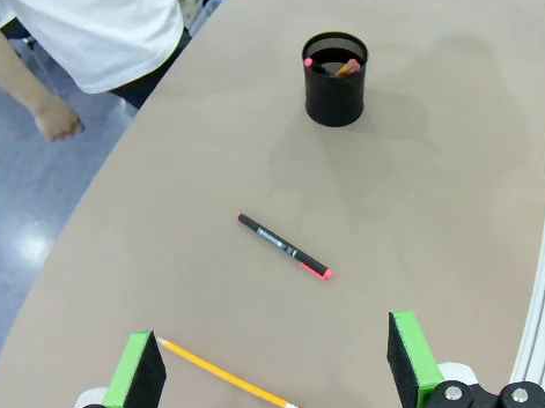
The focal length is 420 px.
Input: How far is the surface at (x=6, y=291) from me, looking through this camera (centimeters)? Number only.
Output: 156
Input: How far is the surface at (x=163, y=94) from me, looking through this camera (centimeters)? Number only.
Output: 63
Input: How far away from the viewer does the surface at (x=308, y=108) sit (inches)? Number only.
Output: 22
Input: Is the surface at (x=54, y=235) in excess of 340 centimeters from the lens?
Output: nope
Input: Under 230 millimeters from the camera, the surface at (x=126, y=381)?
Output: yep
